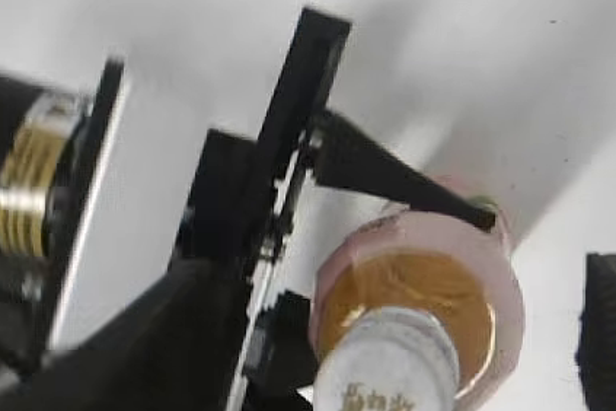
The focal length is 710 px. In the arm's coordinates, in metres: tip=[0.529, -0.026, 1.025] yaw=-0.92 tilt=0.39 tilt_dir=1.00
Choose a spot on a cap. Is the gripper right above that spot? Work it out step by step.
Cap: at (383, 401)
Going straight down, the gripper lands at: (436, 231)
Error right in the picture ≈ -0.007 m
Error up in the picture ≈ -0.027 m
Picture right, in the arm's axes = (cos(yaw), sin(yaw)) = (cos(-0.92), sin(-0.92)) = (0.606, -0.796)
Picture up, in the arm's axes = (-sin(yaw), cos(yaw)) = (0.796, 0.606)
Move = error right × picture right + error up × picture up = -0.007 × (0.606, -0.796) + (-0.027) × (0.796, 0.606) = (-0.026, -0.011) m
New position = tip + move = (0.529, -0.026) + (-0.026, -0.011) = (0.503, -0.037) m
Distance to move = √((-0.026)² + (-0.011)²) = 0.028 m
Lined up (within 0.02 m)? 0.028 ≥ 0.02, so no
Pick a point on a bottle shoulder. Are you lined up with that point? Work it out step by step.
Bottle shoulder: at (434, 295)
Going straight down, the gripper lands at: (436, 231)
Error right in the picture ≈ 0.001 m
Error up in the picture ≈ -0.015 m
Picture right, in the arm's axes = (cos(yaw), sin(yaw)) = (cos(-0.92), sin(-0.92)) = (0.606, -0.796)
Picture up, in the arm's axes = (-sin(yaw), cos(yaw)) = (0.796, 0.606)
Move = error right × picture right + error up × picture up = 0.001 × (0.606, -0.796) + (-0.015) × (0.796, 0.606) = (-0.011, -0.010) m
New position = tip + move = (0.529, -0.026) + (-0.011, -0.010) = (0.518, -0.036) m
Distance to move = √((-0.011)² + (-0.010)²) = 0.015 m
Lined up (within 0.02 m)? 0.015 < 0.02, so yes
